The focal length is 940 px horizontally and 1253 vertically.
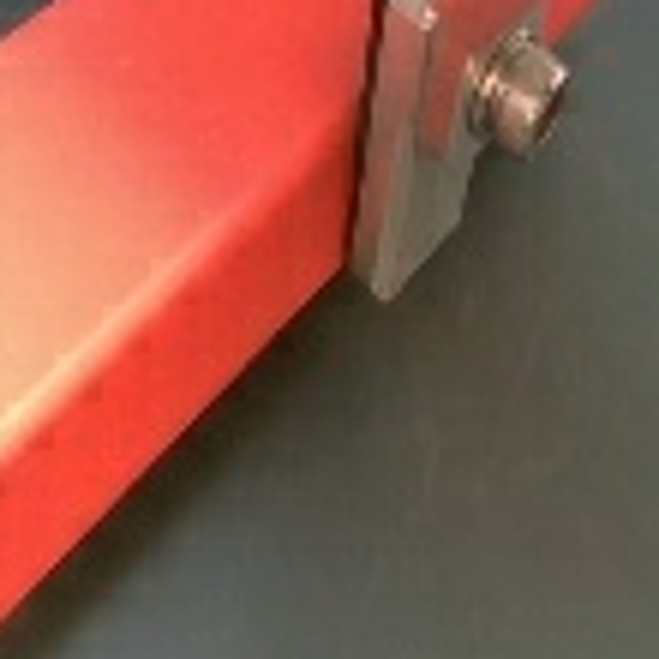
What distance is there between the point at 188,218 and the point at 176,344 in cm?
1.1

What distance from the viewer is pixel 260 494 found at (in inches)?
5.60

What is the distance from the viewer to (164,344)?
0.348 ft

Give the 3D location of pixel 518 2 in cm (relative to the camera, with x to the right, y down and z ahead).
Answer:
(2.1, -2.8, 10.9)

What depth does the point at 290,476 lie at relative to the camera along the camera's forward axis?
0.144m

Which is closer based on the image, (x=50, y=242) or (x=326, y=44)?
(x=50, y=242)

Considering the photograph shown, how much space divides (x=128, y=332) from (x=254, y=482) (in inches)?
1.83

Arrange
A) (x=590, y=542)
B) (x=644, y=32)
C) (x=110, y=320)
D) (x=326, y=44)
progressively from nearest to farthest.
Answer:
(x=110, y=320), (x=326, y=44), (x=590, y=542), (x=644, y=32)

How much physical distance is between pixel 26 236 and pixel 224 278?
23 mm

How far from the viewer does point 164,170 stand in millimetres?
110

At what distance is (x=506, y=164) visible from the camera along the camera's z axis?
0.180m

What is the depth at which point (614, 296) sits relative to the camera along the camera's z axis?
0.554 ft

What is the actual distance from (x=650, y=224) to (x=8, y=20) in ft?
0.415

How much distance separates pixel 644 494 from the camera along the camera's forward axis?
15.1 centimetres

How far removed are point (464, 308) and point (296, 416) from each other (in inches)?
1.34

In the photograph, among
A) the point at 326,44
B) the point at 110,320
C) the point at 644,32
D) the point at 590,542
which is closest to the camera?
the point at 110,320

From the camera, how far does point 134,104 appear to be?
114mm

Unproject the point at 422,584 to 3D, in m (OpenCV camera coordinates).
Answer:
(0.013, 0.028, 0.139)

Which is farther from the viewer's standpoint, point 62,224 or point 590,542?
point 590,542

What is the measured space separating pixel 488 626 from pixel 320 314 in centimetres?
4.7

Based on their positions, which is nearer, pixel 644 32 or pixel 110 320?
pixel 110 320

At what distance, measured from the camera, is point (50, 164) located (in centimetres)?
10.8

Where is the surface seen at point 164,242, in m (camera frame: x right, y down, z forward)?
(-0.019, -0.007, 0.106)
